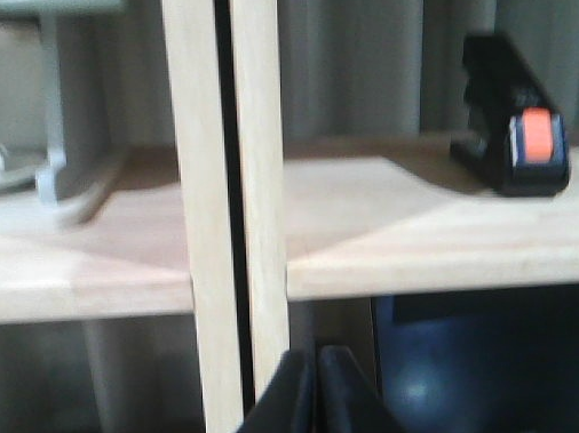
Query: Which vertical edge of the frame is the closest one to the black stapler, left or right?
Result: Right.
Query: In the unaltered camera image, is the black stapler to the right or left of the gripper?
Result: Right.
